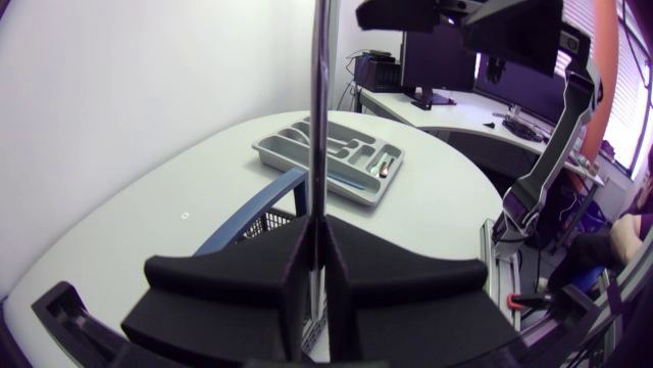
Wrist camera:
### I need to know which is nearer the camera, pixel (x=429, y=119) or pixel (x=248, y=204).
Going with pixel (x=248, y=204).

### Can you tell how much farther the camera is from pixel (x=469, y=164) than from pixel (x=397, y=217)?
Pixel (x=469, y=164) is 8.3 inches farther back.

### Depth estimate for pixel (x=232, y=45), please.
28.8 inches or so.

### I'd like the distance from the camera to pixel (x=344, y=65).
Estimated at 59.3 inches.

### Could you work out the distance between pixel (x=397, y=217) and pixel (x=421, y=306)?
My estimate is 18.7 inches.

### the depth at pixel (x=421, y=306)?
It's about 1.5 inches away.

